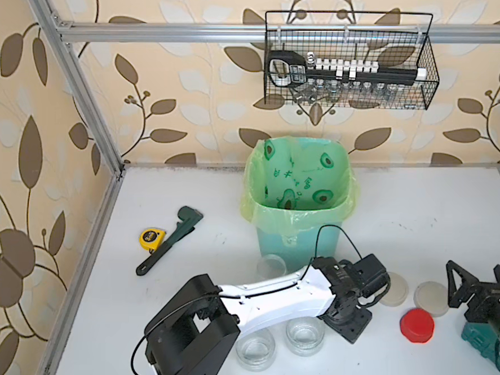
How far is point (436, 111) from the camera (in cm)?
111.9
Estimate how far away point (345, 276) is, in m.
0.642
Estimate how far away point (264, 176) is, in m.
0.932
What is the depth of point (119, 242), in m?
1.071
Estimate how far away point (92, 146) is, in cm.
115.6
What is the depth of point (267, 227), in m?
0.811
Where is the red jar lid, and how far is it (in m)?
(417, 325), 0.900 m
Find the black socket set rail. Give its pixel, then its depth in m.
(292, 67), 0.840 m
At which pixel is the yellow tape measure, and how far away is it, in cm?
(150, 238), 103.6 cm
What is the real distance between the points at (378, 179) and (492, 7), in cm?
51.0
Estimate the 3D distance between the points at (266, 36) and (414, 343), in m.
0.739
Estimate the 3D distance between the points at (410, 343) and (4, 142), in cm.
90.8
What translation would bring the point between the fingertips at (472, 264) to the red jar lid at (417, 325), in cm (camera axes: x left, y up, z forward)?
4.2, -15.5, 17.6
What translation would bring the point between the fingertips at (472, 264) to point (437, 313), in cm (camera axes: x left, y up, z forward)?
-0.7, -13.5, 19.2
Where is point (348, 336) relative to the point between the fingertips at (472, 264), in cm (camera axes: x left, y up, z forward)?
21.2, -13.7, 3.9
